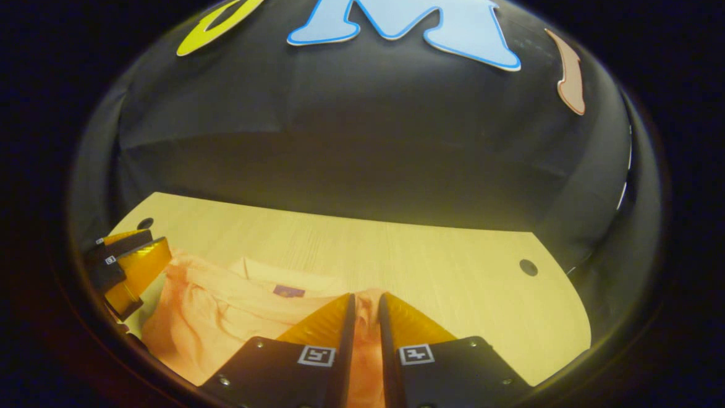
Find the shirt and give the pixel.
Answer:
(217, 316)

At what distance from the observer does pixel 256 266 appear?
0.234 m

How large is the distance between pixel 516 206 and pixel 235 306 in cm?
53.9

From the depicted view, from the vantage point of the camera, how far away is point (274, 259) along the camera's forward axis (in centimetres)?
25.2

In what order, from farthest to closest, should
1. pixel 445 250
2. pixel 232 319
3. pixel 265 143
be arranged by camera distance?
1. pixel 445 250
2. pixel 265 143
3. pixel 232 319

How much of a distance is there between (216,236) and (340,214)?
232 mm

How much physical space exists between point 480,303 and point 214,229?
1.505 feet

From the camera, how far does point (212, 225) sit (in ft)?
0.928

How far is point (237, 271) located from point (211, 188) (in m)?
0.237

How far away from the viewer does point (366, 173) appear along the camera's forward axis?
0.312 meters

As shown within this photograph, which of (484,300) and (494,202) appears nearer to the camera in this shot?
(484,300)

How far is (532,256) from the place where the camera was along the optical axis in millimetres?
309

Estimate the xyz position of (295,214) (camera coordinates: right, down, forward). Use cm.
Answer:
(-12.6, 2.1, 35.7)

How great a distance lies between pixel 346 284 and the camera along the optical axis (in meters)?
0.237

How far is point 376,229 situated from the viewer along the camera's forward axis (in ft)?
1.145

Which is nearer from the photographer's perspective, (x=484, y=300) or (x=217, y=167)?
(x=484, y=300)

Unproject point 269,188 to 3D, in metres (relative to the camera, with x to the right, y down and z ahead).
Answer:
(-0.169, -0.032, 0.332)

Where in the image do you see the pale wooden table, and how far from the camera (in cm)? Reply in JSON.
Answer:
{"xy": [465, 280], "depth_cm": 26.0}

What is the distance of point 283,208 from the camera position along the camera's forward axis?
359 mm
